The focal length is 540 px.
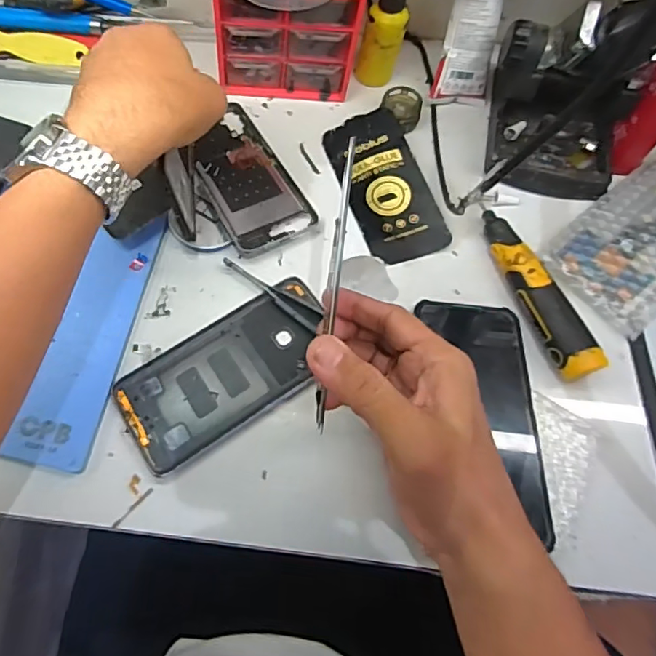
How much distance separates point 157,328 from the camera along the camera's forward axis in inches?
16.20

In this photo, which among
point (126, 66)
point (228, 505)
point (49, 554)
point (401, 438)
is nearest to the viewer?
point (401, 438)

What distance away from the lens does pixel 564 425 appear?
424 millimetres

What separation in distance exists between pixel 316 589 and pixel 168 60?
0.47 meters

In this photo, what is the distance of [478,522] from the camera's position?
0.916ft

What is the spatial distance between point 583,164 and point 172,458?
0.43 m

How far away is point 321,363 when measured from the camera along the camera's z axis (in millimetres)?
274

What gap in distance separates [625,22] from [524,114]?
0.13m

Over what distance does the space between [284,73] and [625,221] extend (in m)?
0.32

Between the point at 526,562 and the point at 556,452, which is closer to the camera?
the point at 526,562

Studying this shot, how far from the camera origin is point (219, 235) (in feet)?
1.48

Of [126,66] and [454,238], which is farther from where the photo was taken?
[454,238]

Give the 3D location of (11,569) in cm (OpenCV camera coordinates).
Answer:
(-59.7, 44.4, 99.9)

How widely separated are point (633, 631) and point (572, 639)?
33.0 centimetres

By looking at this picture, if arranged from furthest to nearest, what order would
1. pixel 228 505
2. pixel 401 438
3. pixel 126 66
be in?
1. pixel 228 505
2. pixel 126 66
3. pixel 401 438

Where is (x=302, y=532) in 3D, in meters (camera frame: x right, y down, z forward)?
(-0.023, 0.133, 0.387)

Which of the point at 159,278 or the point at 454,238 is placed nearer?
the point at 159,278

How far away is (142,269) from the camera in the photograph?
1.375 feet

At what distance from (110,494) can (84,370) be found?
0.288 ft

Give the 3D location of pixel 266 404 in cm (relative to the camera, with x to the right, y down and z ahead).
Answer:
(-4.9, 5.3, 40.5)

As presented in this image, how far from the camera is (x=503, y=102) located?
495 mm

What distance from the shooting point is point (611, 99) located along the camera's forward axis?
46.9cm

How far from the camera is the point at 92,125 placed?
0.26m
